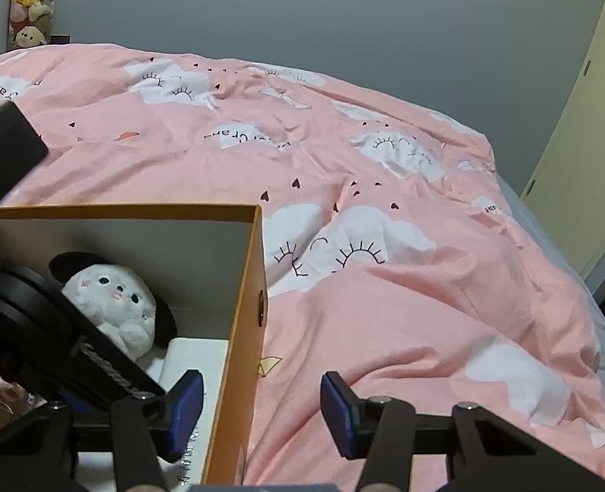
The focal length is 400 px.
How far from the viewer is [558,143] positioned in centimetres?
204.0

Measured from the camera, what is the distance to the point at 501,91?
1997mm

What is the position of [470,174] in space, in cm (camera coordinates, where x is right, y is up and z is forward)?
(40.9, 18.0, 91.5)

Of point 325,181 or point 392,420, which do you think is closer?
point 392,420

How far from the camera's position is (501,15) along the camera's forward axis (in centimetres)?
174.3

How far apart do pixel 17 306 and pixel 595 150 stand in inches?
94.98

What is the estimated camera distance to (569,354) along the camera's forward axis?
401 millimetres

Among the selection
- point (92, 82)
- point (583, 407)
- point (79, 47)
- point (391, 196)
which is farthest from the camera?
point (79, 47)

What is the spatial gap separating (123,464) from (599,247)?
218.7 cm

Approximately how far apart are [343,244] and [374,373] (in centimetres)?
20.9

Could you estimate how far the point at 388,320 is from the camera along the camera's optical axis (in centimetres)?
30.5

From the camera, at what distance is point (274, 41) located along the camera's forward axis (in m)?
1.875

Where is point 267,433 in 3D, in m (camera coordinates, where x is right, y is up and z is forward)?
(-0.021, -0.120, 0.239)

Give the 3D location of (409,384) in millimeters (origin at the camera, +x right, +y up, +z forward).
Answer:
(73, -91, 254)

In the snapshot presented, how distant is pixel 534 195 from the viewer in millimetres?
2243

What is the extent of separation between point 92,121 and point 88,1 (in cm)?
170.0

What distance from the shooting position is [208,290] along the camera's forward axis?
321 millimetres

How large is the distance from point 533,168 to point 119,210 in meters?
2.617

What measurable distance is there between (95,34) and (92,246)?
209.9cm

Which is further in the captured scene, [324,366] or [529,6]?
[529,6]

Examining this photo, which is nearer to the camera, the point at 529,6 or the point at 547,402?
the point at 547,402

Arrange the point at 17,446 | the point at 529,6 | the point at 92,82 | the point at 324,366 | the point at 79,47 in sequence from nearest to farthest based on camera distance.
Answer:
1. the point at 17,446
2. the point at 324,366
3. the point at 92,82
4. the point at 79,47
5. the point at 529,6

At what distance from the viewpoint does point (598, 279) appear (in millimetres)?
1590
